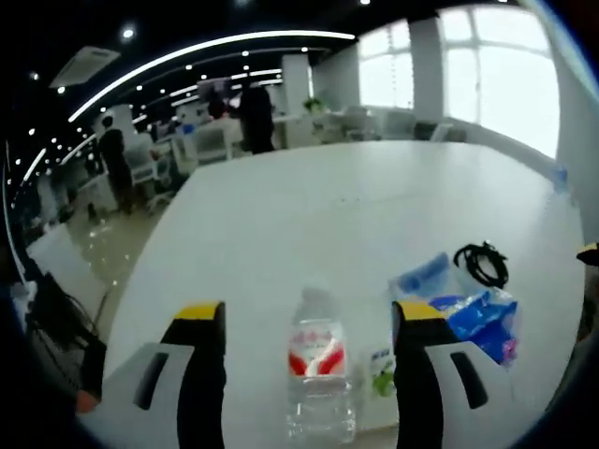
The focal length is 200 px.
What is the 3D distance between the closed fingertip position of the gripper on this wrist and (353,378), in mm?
118

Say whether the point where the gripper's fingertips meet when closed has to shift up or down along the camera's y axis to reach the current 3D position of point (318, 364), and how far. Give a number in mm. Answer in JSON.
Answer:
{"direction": "down", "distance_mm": 60}

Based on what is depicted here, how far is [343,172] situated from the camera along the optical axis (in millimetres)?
598

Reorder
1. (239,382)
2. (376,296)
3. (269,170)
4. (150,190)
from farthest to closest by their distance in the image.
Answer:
(150,190), (269,170), (376,296), (239,382)

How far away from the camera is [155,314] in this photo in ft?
0.666

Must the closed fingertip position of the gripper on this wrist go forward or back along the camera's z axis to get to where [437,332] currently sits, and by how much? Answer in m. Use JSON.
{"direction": "back", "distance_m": 0.064}

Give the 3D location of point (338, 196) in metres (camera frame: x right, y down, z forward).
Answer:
(0.072, -0.052, 0.463)

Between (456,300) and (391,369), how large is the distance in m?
0.147

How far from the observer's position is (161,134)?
7.537ft

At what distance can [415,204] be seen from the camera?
41.3 cm

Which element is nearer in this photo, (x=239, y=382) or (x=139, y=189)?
(x=239, y=382)

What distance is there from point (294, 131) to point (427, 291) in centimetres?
299.9

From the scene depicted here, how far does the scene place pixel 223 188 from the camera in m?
0.569

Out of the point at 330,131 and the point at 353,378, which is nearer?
the point at 353,378

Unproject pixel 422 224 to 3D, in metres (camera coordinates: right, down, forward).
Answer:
(0.227, 0.012, 0.346)

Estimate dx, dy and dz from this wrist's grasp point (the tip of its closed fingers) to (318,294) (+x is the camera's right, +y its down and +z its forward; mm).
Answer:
(14, 28, 73)

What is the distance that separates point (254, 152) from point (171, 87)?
14.098ft

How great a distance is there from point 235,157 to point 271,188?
206.3 centimetres

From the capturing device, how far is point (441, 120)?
211.1 cm

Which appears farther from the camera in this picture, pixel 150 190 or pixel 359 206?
pixel 150 190

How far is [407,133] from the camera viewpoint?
2230 millimetres

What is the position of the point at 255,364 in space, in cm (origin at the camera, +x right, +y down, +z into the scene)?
(-5.6, 15.3, 16.3)

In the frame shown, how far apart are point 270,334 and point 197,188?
0.573 meters

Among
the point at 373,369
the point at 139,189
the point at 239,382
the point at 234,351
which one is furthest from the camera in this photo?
the point at 139,189

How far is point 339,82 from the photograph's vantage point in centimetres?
438.1

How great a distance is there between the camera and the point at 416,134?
215.8 centimetres

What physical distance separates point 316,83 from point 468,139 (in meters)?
5.115
